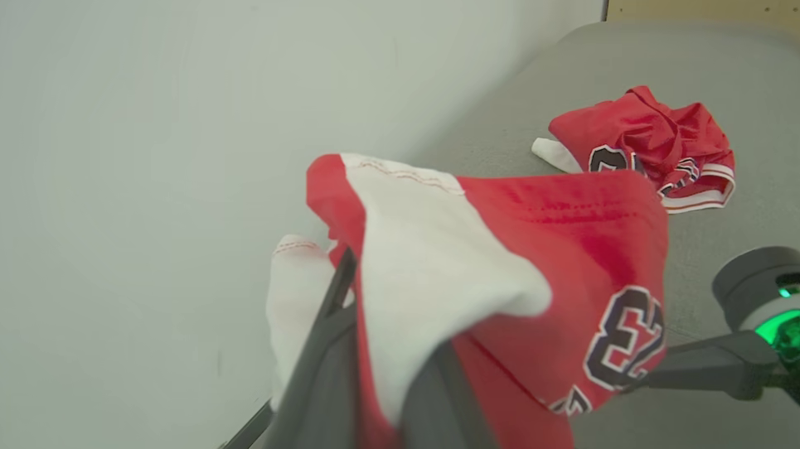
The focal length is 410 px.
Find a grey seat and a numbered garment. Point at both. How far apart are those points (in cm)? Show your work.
Grey seat: pixel (699, 441), depth ≈ 35.3 cm
Numbered garment: pixel (636, 135), depth ≈ 37.0 cm
Difference across the image ≈ 28.4 cm
Depth difference = 37.0 - 35.3 = 1.7 cm
Straight-line distance = √(difference across the image² + depth difference²) = √(28.4² + 1.7²) = 28.5 cm
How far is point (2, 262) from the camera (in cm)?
34.2
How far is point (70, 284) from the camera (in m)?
0.390
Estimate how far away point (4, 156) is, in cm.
32.7
